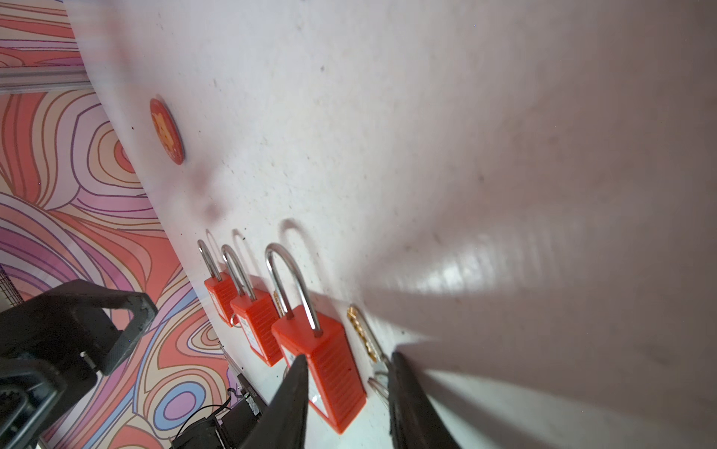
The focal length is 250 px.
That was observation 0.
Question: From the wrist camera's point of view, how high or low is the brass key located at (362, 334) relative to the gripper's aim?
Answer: Around 0.002 meters up, I think.

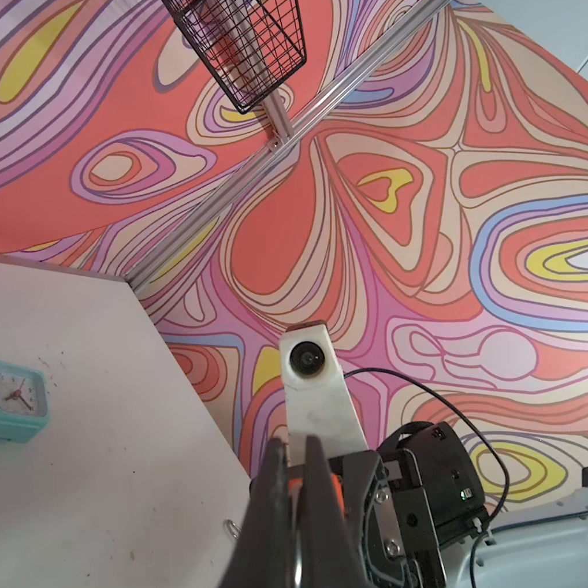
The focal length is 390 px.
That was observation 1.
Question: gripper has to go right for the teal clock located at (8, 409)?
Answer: no

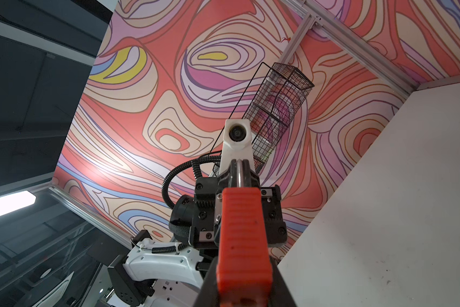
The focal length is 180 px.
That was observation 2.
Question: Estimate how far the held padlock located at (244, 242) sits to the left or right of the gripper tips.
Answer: Just about 0.003 meters right.

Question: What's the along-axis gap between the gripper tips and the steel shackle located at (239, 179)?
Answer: 0.052 meters along the approach axis.

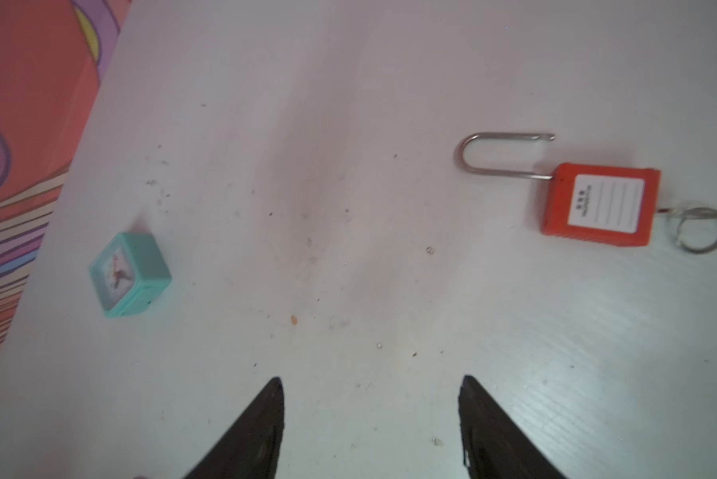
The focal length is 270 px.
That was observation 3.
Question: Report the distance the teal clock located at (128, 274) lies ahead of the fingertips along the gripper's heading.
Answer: Approx. 0.159 meters.

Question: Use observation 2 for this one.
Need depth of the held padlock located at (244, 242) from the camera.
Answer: 0.079 meters or so.

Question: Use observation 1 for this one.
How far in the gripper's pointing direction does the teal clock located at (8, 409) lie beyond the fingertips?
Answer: Looks like 0.196 meters.

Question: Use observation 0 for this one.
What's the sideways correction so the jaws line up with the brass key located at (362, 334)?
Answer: Roughly 0.009 meters right for the brass key located at (362, 334).

